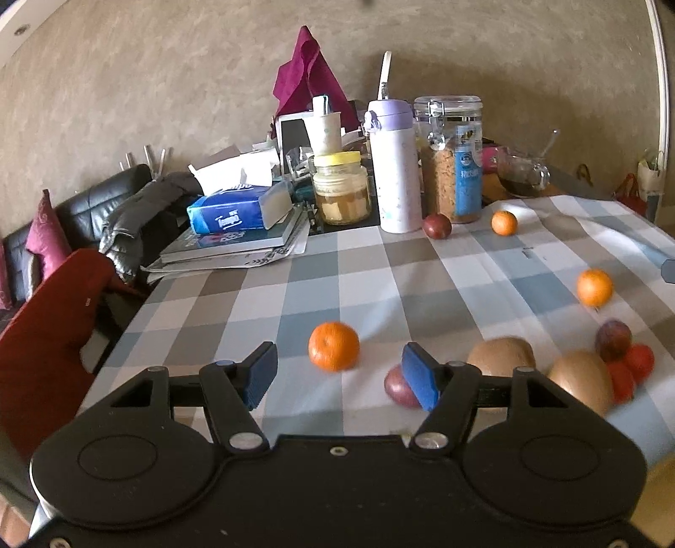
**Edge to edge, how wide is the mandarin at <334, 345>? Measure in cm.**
4.2 cm, roughly.

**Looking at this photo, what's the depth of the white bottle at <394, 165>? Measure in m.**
Roughly 0.401 m from the viewpoint.

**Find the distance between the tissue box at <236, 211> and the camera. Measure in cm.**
Roughly 48.3 cm from the viewpoint.

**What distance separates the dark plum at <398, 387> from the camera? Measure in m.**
The depth is 0.203 m.

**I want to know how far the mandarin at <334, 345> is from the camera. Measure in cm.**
Around 24.0 cm.

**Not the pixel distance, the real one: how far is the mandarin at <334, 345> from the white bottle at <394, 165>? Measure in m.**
Somewhere around 0.270 m.

